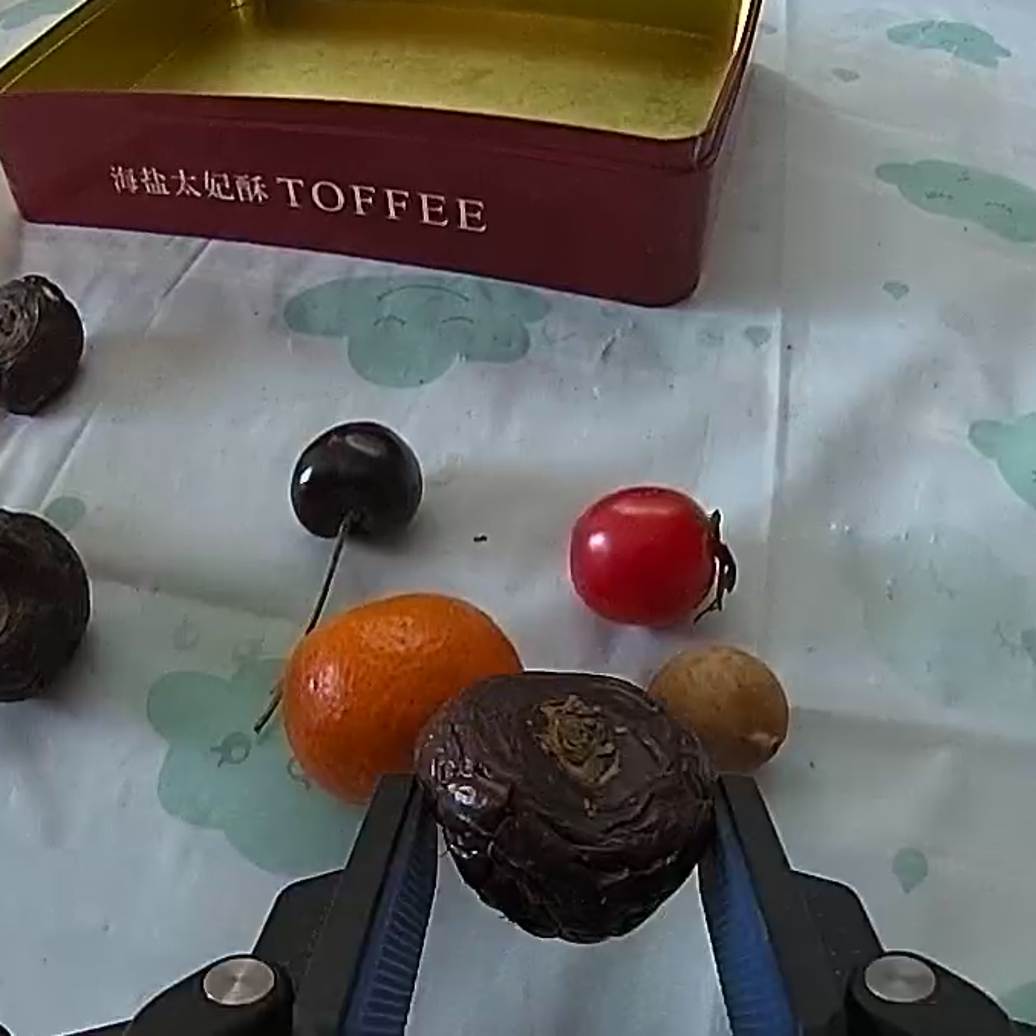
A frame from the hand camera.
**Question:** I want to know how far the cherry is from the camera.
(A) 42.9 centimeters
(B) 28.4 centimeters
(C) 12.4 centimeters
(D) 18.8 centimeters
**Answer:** (D) 18.8 centimeters

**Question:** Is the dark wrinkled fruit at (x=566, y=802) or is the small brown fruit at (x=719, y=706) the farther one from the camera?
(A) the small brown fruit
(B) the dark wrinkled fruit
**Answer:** (A) the small brown fruit

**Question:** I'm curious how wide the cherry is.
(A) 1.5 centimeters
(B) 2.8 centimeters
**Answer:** (B) 2.8 centimeters

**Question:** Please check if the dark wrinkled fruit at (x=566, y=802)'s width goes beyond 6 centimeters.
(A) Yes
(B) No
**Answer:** (B) No

